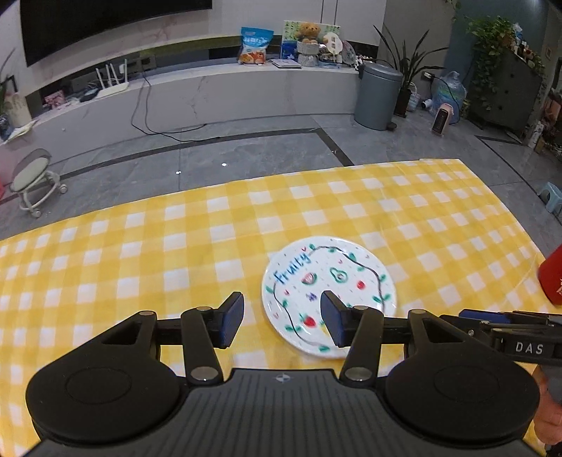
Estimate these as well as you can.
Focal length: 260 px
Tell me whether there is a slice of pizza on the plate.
No, there isn't.

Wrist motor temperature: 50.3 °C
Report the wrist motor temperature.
The wrist motor temperature is 50.3 °C.

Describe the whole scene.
A white plate with green markings sits on a table covered with a yellow and white checked cloth, with black gripper parts in the foreground. Behind the table are a grey tiled floor and a long pale ledge holding a blue snack bag and other small items. Leafy green plants stand towards the right of the background.

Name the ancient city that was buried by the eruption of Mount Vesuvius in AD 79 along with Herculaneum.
Pompeii was buried by the eruption along with Herculaneum.

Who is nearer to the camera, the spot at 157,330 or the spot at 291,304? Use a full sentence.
Out of the spot at 157,330 and the spot at 291,304, closest to the camera is the spot at 157,330.

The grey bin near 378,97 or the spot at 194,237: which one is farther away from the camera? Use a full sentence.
Between the grey bin near 378,97 and the spot at 194,237, the object deeper in the scene is the grey bin near 378,97.

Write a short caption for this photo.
A patterned plate on a checked tablecloth

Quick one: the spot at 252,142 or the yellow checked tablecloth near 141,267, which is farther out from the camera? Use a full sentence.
Of the pair the yellow checked tablecloth near 141,267 and the spot at 252,142, the one farther out is the spot at 252,142.

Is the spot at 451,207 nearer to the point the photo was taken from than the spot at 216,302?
No

